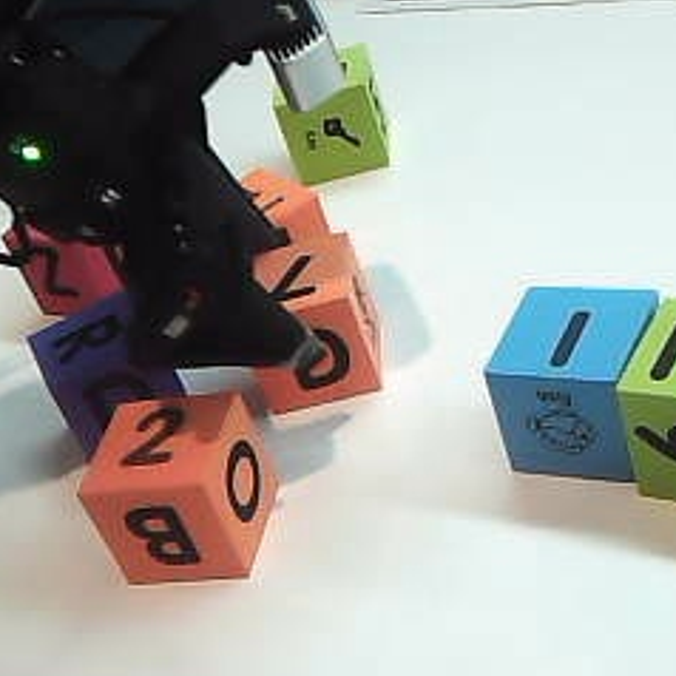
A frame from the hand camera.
<question>If the carried block @ 180,481 slid sideways at a constant speed, which way, right or left, would get it out of the photo sooner?
a) left
b) right</question>
<answer>a</answer>
<question>If you pull the carried block @ 180,481 toward the centre of the photo, on which side of it are you, left or right?
a) left
b) right</question>
<answer>b</answer>
